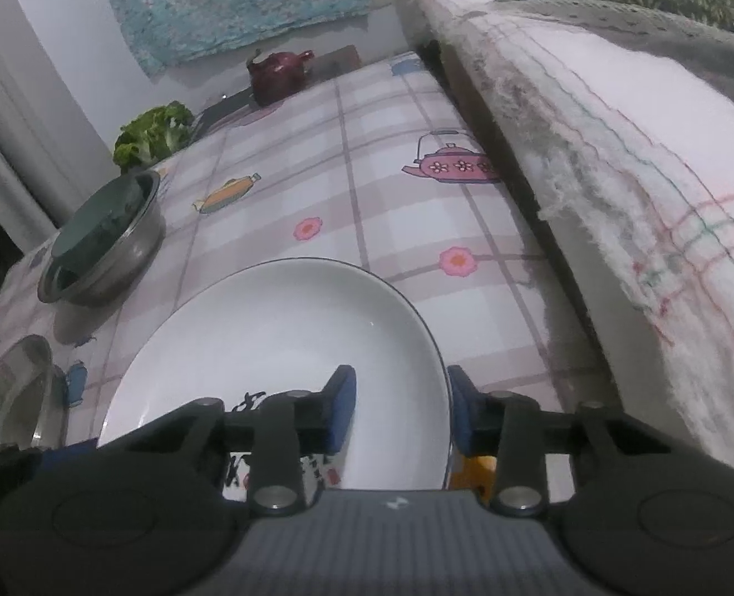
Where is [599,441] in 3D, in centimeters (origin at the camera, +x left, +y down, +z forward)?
(-4.4, 2.8, 6.8)

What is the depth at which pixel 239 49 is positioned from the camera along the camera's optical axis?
1.75 metres

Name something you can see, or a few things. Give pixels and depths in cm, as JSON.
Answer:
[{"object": "plate", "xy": [280, 339], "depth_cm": 19.1}]

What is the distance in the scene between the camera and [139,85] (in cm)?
174.4

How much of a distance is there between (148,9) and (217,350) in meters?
2.18

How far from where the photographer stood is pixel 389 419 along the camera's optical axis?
0.482ft

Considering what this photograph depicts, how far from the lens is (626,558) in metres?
0.04

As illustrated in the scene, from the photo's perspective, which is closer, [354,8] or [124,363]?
[124,363]

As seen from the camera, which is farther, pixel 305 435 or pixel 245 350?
pixel 245 350

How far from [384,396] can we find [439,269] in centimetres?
8.9

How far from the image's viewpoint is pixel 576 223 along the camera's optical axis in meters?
0.17

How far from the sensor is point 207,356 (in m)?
0.20

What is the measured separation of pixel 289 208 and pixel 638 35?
317 mm

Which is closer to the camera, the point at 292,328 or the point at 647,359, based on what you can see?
the point at 647,359

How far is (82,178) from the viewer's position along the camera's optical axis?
59.44 inches

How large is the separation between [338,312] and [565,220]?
0.11 metres

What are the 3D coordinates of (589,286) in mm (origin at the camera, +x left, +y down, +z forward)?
(-96, -4, 162)

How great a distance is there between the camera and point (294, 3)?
1.59m
